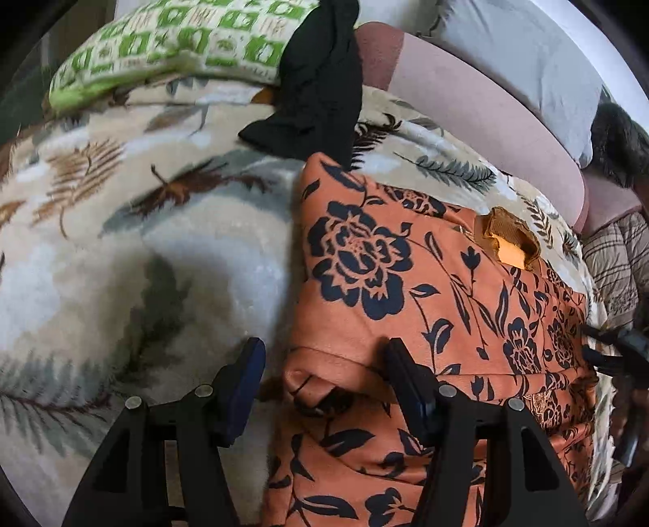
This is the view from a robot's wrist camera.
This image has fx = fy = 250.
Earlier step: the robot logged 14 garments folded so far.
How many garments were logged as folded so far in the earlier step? 14 garments
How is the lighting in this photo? Soft and fairly even
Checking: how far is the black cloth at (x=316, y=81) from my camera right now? ~22.4 cm.
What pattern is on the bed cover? It has a print of fern-like leaves and fronds on a pale background.
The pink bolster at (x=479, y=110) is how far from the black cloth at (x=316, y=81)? ~34.4 cm.
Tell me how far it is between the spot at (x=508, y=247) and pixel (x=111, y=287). ~37.5 cm.
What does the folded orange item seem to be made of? It seems to be made of soft fabric.
